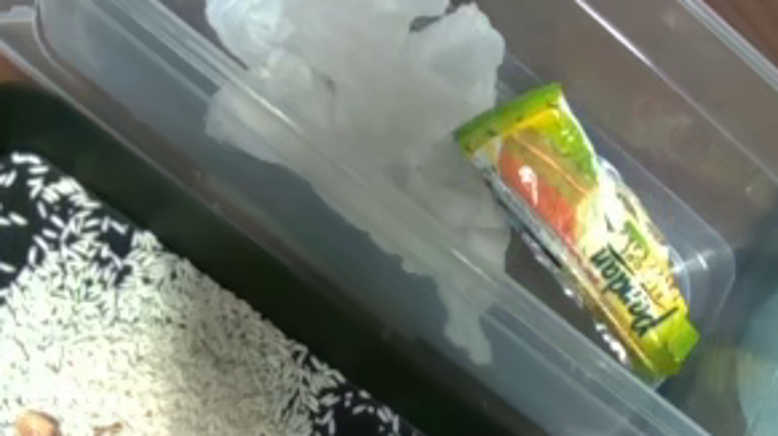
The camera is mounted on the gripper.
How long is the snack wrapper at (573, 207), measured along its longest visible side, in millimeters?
134 millimeters

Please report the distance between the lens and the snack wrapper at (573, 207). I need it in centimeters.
36.0 centimeters

